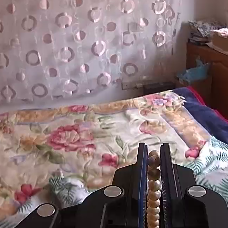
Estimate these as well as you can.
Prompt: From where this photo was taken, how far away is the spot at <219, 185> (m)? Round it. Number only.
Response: 0.4

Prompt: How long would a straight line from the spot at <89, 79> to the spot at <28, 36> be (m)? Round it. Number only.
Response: 0.7

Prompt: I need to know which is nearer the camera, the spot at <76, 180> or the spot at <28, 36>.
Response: spot at <76, 180>

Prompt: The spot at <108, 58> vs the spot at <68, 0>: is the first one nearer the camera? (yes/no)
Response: no

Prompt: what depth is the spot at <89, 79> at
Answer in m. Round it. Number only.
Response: 2.1

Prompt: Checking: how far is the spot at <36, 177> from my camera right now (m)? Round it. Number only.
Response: 0.9

